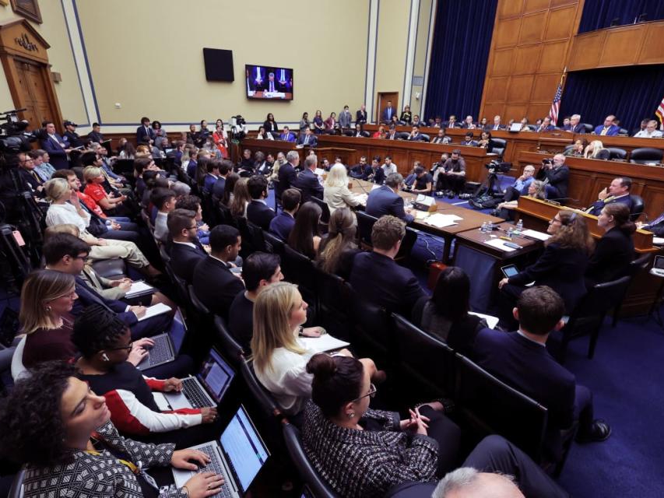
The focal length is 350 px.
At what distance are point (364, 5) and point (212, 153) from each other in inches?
381

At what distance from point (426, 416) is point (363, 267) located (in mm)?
971

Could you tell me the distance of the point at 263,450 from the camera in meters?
1.26

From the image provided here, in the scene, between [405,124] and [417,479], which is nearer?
[417,479]

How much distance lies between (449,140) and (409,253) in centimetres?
592

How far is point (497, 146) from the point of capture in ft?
28.8

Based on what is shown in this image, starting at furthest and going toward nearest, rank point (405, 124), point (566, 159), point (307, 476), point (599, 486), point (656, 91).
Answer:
point (405, 124)
point (656, 91)
point (566, 159)
point (599, 486)
point (307, 476)

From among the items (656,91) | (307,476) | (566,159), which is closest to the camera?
(307,476)

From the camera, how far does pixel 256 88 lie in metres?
11.5

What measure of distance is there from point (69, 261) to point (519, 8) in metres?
13.3

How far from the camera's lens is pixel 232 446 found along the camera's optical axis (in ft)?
4.56

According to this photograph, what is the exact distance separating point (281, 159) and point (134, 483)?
25.4 ft

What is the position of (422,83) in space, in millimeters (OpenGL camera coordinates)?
(3481, 6402, -13753)

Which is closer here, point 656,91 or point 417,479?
point 417,479

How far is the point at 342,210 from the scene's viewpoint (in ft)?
8.81

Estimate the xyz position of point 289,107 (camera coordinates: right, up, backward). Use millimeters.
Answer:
(-1510, 4942, -12319)

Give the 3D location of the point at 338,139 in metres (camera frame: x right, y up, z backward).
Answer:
(0.17, 3.11, -10.06)

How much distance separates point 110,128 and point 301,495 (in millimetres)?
11298

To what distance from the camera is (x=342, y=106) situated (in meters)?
13.5

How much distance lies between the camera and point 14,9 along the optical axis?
222 inches

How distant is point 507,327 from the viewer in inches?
123

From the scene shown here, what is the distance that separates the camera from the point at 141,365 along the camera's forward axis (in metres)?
1.88
